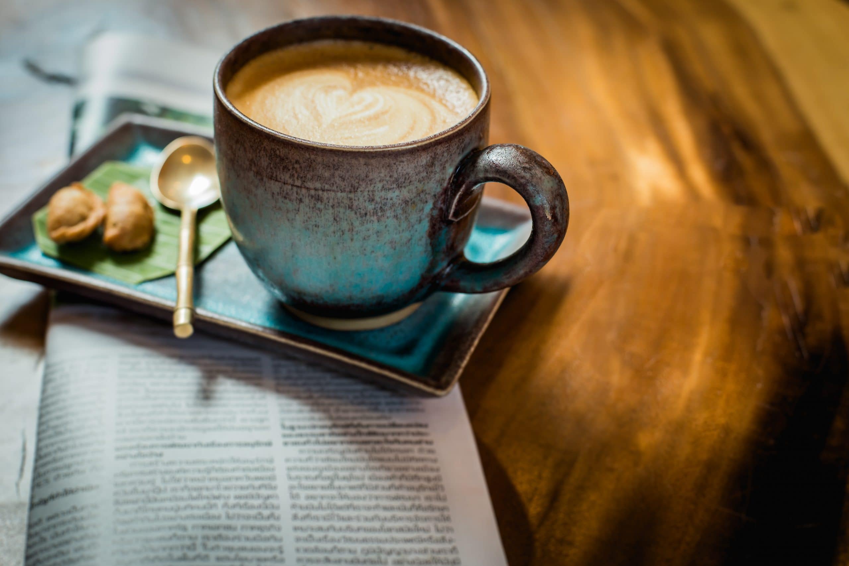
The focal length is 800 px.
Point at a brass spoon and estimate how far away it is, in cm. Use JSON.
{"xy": [186, 195], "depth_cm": 34.7}
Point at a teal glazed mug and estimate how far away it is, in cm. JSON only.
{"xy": [374, 194], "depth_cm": 24.4}
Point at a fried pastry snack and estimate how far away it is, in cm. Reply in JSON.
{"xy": [127, 219], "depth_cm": 31.7}
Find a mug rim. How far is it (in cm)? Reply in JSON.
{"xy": [355, 148], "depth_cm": 23.5}
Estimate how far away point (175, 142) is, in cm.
36.4
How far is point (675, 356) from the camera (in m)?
0.306
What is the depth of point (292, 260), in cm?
26.4
